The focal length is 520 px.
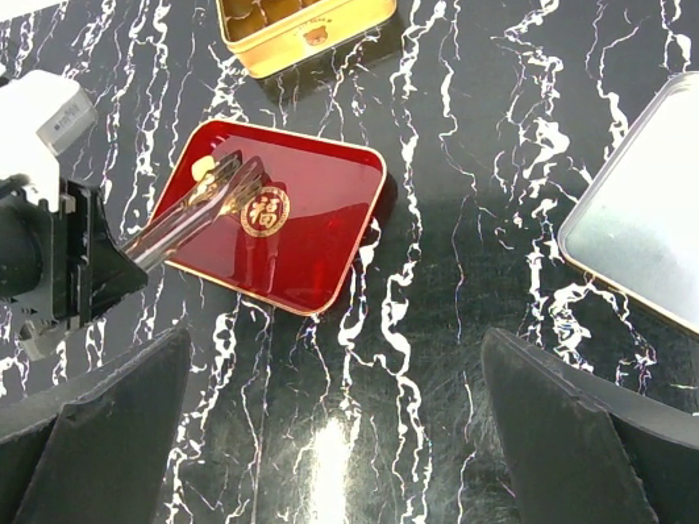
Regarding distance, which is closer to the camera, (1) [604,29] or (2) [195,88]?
(1) [604,29]

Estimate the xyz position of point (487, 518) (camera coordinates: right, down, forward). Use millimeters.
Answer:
(101, 188, 372)

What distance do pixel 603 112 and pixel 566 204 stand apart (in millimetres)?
89

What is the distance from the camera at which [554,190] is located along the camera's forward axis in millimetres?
434

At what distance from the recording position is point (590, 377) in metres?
0.10

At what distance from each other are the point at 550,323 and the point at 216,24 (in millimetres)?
532

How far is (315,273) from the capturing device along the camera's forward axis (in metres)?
0.48

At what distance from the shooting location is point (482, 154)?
0.47m

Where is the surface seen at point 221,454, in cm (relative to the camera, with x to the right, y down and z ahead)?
(-11.5, 17.4, 45.8)

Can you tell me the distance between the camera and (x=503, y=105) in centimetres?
47.6

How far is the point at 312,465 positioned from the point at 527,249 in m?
0.25

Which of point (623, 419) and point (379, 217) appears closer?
point (623, 419)

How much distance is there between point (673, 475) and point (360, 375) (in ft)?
1.25

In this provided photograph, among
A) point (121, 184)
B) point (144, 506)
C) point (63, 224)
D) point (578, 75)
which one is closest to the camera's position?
point (144, 506)

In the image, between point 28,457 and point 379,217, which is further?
point 379,217

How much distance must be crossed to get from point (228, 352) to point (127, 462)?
394 mm

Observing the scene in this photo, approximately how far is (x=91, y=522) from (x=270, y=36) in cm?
53.0

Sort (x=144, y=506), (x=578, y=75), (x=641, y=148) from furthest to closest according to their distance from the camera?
(x=578, y=75) > (x=641, y=148) > (x=144, y=506)

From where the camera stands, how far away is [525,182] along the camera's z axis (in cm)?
44.5

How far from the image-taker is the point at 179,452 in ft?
1.55

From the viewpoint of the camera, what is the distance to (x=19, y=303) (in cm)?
33.4

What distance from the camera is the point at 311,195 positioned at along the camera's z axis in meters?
0.51

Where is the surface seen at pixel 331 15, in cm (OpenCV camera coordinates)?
(-1.9, -25.2, 53.1)
